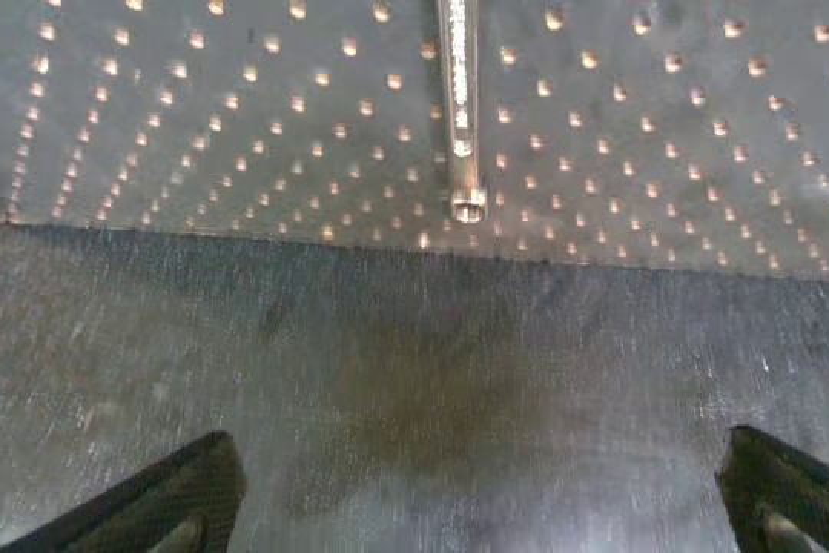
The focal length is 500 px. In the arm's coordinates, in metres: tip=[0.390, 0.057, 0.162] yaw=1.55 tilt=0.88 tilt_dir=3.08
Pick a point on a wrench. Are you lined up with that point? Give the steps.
Wrench: pixel (459, 106)
Where the gripper would land, going straight down: (469, 482)
Offset right in the picture ≈ -0.009 m
Offset up in the picture ≈ 0.124 m
Picture right, in the arm's axes = (cos(yaw), sin(yaw)) = (cos(1.55), sin(1.55)) = (0.021, 1.000)
Picture up, in the arm's axes = (-sin(yaw), cos(yaw)) = (-1.000, 0.021)
Move = offset right × picture right + offset up × picture up = -0.009 × (0.021, 1.000) + 0.124 × (-1.000, 0.021) = (-0.124, -0.006) m
Goal = tip + move = (0.390, 0.057) + (-0.124, -0.006) = (0.266, 0.051) m
Length of the move = √((-0.124)² + (-0.006)²) = 0.124 m
Lined up (within 0.02 m)? 0.124 ≥ 0.02, so no
